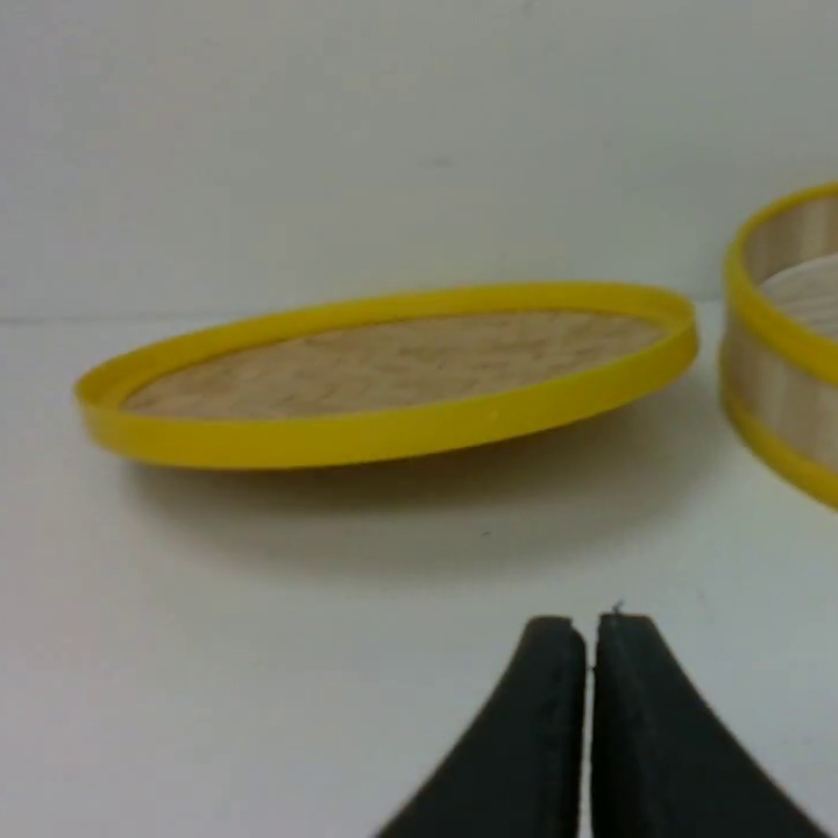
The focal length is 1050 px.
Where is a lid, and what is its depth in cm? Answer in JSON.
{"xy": [418, 374], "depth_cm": 45.0}
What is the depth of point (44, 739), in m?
0.308
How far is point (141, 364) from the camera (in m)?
0.446
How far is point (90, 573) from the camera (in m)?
0.372
